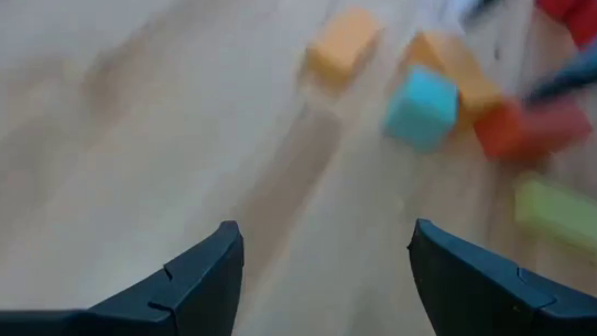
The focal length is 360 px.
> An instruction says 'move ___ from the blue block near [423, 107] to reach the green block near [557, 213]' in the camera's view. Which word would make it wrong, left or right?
left
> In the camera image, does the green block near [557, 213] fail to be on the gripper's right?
no
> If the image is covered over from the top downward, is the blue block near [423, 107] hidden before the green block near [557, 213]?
yes
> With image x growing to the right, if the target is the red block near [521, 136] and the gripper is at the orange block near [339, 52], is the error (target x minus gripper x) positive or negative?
positive
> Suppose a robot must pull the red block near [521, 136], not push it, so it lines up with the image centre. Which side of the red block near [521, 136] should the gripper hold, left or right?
left
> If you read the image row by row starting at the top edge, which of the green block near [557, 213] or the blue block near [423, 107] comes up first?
the blue block
